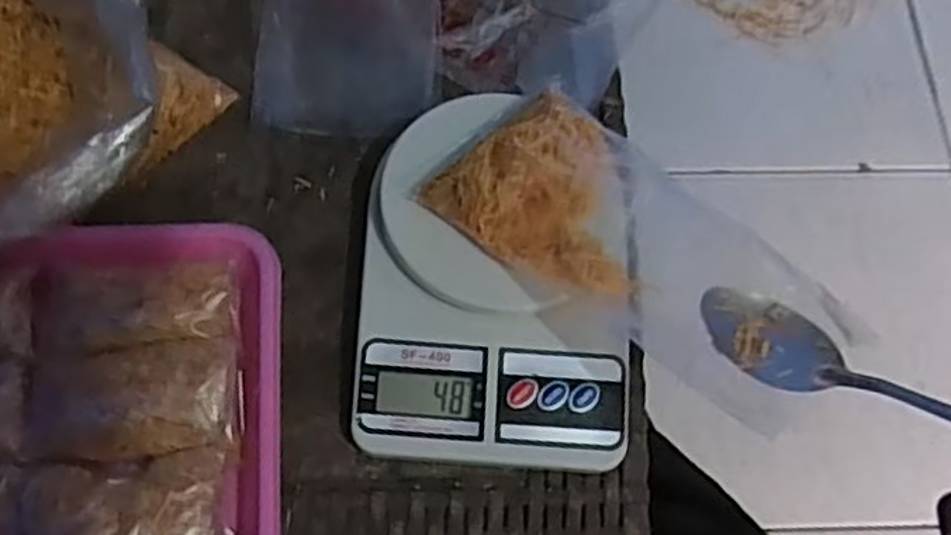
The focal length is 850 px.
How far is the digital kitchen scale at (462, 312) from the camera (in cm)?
40.7
